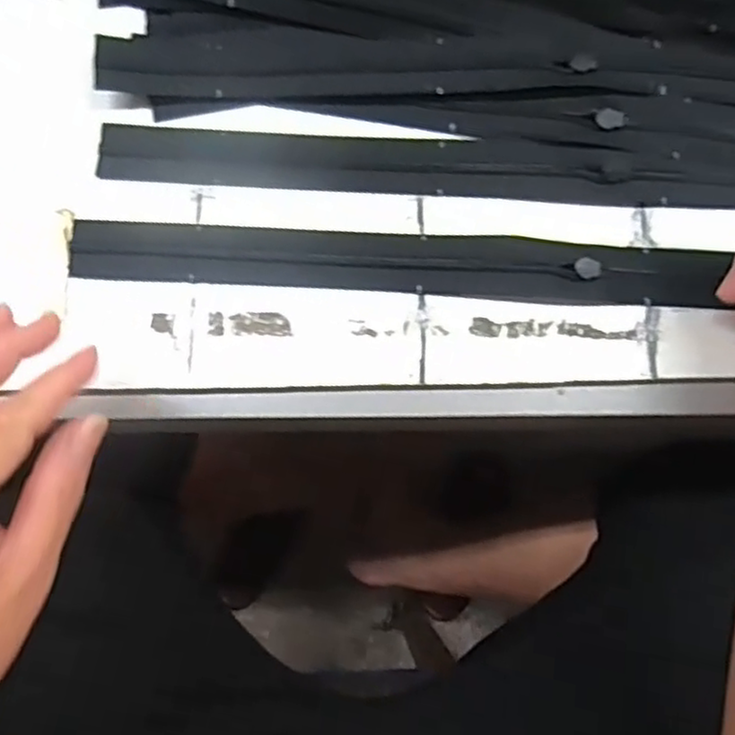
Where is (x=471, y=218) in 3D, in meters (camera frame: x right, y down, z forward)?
(0.052, -0.076, 0.356)

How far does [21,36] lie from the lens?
35.7cm

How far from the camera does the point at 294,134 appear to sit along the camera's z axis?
36.4 cm

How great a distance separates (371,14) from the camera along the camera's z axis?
362 mm

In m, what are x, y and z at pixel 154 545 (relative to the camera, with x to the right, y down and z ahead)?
(-0.153, 0.127, 0.497)

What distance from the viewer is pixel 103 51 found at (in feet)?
1.127

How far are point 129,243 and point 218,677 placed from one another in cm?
31.8

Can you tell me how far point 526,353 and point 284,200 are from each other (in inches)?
5.72

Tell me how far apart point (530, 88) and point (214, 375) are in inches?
8.60

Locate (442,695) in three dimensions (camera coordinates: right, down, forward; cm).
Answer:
(5.0, 22.1, 48.5)

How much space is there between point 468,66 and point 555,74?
0.145 ft

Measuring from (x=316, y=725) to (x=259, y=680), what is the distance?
4.9 cm

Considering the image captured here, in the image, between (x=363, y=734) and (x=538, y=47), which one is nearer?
(x=538, y=47)

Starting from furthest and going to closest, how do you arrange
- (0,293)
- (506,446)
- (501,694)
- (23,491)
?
(506,446)
(501,694)
(0,293)
(23,491)

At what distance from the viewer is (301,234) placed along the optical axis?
35.7 cm

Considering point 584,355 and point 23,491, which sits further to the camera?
point 584,355

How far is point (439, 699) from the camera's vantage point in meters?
0.485

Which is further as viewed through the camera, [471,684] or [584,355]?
[471,684]

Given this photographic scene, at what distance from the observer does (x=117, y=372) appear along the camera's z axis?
0.335 metres

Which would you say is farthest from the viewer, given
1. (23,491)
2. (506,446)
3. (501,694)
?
(506,446)

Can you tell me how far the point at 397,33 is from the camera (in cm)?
36.2

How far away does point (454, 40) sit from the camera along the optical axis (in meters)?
0.360

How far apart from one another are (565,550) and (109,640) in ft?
1.205
